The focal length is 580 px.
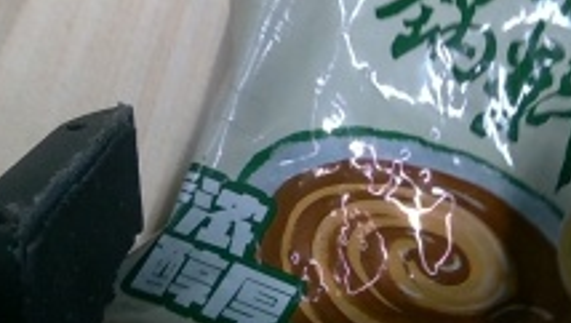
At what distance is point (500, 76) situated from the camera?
0.320 feet

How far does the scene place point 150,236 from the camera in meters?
0.10

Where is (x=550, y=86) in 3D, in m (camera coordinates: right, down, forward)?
(0.049, -0.014, 0.103)

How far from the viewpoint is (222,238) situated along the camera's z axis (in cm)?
9.3

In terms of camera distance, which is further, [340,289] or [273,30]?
[273,30]

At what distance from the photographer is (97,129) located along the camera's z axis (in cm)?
8.2

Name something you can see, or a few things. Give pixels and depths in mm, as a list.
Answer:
- packet (441, 116): 96 mm

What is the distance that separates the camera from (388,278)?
90 millimetres

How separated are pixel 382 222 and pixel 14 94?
78mm

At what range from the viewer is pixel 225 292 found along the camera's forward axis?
0.09 metres

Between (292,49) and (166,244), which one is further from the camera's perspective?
(292,49)

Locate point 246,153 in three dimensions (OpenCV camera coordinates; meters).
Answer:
(-0.006, -0.002, 0.098)

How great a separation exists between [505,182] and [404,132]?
18 mm

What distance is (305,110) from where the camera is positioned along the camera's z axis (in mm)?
98

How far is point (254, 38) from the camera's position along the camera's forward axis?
11.8cm

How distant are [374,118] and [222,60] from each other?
38 mm

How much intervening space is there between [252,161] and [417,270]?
0.103 ft
